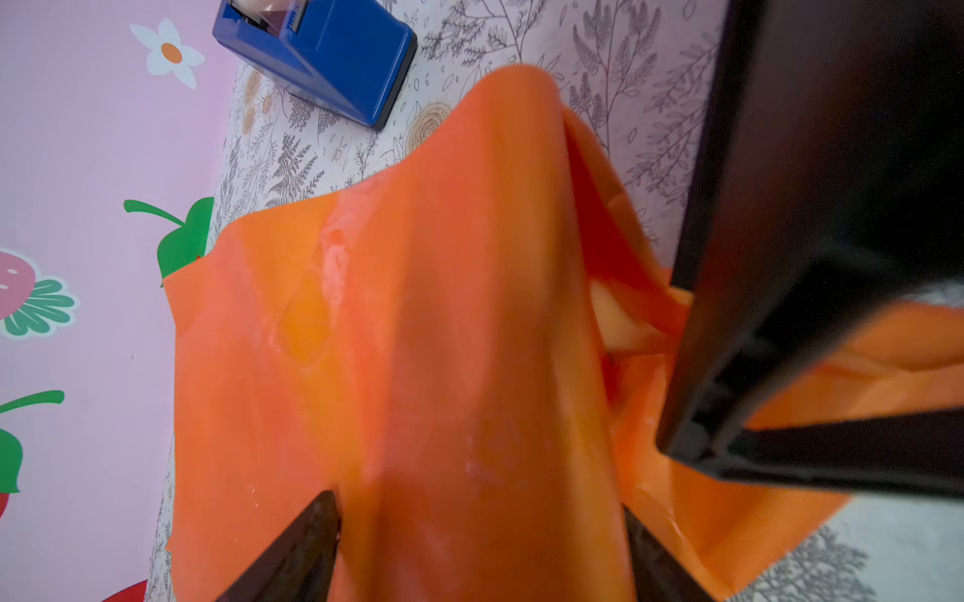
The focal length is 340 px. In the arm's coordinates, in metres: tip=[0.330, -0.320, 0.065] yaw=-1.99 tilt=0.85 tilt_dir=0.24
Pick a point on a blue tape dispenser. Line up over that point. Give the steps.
Blue tape dispenser: at (336, 51)
Spot straight below the gripper: (471, 503)
Error right in the image ≈ -0.096 m
Error up in the image ≈ 0.201 m
Image right, in the arm's axes = (cos(yaw), sin(yaw)) = (cos(-1.99), sin(-1.99)) = (-0.407, -0.913)
Image up, in the arm's axes = (-sin(yaw), cos(yaw)) = (0.913, -0.407)
Move = error right × image right + error up × image up = -0.096 × (-0.407, -0.913) + 0.201 × (0.913, -0.407) = (0.223, 0.006) m
Target = tip + move = (0.330, -0.320) + (0.223, 0.006) = (0.553, -0.314) m
Distance to move = √(0.223² + 0.006²) = 0.223 m
Lined up already (within 0.02 m)? 0.223 ≥ 0.02, so no
